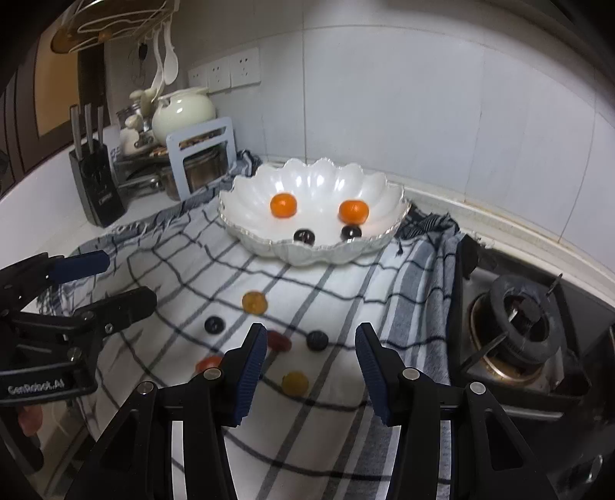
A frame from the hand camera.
[request] What's the camera's distance to point (121, 180)?
a. 78.6 cm
b. 54.2 cm
c. 113.8 cm
d. 164.9 cm
[reply] b.
[request] Do you think point (424, 322) or point (187, 284) is closer to the camera?
a. point (424, 322)
b. point (187, 284)
[reply] a.
[request] How far away from the viewer does point (307, 435) sit?
a. 15.7 cm
b. 10.3 cm
[reply] a.
[request] What distance separates point (386, 280) from the camera?
a. 28.9 cm
b. 8.7 cm
c. 4.8 cm
d. 15.9 cm
[reply] a.
[request] Find the distance between point (129, 261) and the camera.
a. 17.4 cm
b. 93.5 cm
c. 30.4 cm
d. 53.3 cm
[reply] c.
[request] i need the depth for point (464, 143)
a. 19.7 cm
b. 30.9 cm
c. 12.5 cm
[reply] b.
